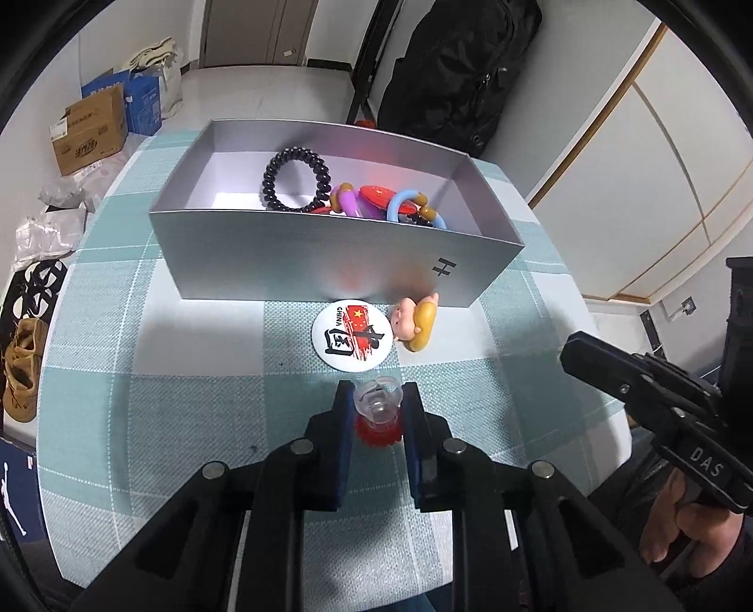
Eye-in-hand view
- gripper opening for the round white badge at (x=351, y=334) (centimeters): 4
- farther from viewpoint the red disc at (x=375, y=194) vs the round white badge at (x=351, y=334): red disc
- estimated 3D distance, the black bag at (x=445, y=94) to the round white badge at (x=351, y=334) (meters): 0.44
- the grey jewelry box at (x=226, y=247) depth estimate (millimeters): 110
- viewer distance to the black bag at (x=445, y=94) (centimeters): 35
